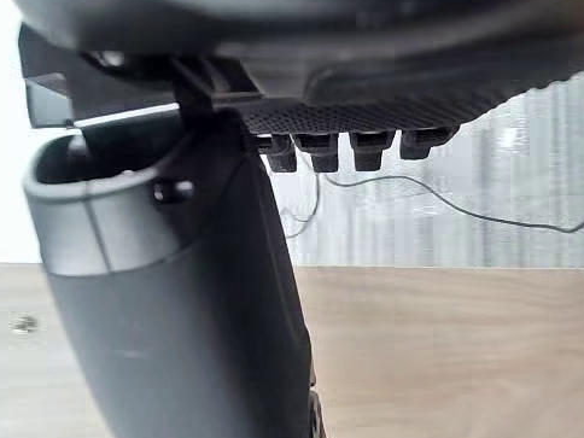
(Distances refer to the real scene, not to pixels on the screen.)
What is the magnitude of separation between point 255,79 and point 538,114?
31.40 inches

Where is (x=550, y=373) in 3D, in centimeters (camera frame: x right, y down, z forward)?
(24.6, 14.7, 32.5)

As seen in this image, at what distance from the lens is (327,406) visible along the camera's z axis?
203mm

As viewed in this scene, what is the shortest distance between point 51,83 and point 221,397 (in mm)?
51

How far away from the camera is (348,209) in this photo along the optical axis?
116.8cm

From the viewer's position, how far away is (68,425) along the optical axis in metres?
0.172

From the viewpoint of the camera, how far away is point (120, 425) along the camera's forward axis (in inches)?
2.35

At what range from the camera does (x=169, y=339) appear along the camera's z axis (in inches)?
2.05

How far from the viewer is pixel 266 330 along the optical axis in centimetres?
6.0

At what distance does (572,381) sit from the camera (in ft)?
1.122

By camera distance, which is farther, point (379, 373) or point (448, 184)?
point (448, 184)

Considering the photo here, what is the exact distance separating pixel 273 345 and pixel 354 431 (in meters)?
0.183

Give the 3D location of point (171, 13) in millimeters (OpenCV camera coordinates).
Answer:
(-14, -24, 45)

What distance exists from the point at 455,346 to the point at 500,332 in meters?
0.064

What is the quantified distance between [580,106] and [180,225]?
78.8 cm

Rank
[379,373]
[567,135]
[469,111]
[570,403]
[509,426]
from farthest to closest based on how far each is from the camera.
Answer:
[567,135] → [570,403] → [509,426] → [379,373] → [469,111]

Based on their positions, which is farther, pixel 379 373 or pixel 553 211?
pixel 553 211

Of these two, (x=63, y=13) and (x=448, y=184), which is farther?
(x=448, y=184)

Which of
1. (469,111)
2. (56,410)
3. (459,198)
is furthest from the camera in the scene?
(459,198)

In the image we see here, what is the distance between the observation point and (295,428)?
0.068m

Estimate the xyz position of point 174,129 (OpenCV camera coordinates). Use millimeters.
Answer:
(-16, -12, 52)

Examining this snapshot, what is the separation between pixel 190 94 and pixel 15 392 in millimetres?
181

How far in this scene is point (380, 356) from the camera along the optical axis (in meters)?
0.230
